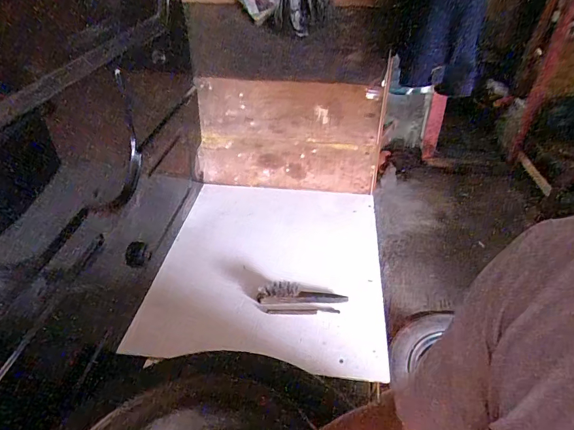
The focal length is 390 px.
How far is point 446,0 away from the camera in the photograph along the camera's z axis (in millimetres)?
769

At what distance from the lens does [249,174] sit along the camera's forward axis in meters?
1.237

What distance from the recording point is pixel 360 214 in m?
1.159

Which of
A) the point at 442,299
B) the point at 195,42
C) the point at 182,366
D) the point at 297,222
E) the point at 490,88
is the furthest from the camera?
the point at 490,88

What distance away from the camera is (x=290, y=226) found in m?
1.139

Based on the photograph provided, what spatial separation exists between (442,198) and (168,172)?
1711 mm

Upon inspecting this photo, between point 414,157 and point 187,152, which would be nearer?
point 187,152

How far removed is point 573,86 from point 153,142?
1703 mm

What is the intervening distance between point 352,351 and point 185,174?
75.2 centimetres

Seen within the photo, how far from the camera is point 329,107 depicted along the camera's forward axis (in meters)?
1.070

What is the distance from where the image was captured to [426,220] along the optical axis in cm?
216.8

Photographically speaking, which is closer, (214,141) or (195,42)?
(195,42)

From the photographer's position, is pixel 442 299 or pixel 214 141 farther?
pixel 442 299

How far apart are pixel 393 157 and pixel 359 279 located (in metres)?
1.622

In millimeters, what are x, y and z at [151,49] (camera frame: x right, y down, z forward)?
(-356, -433, 1019)

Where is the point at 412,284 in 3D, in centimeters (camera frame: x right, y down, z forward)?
(58.5, 32.4, 180.5)

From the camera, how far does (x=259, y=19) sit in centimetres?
98.0

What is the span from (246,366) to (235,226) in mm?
534

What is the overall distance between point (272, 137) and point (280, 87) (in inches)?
6.20

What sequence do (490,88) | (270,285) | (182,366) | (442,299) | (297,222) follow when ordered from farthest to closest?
(490,88) → (442,299) → (297,222) → (270,285) → (182,366)

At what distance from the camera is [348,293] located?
0.921 meters

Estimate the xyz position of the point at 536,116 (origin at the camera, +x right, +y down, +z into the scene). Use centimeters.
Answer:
(115.3, -45.5, 179.4)

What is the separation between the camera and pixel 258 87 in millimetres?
1071
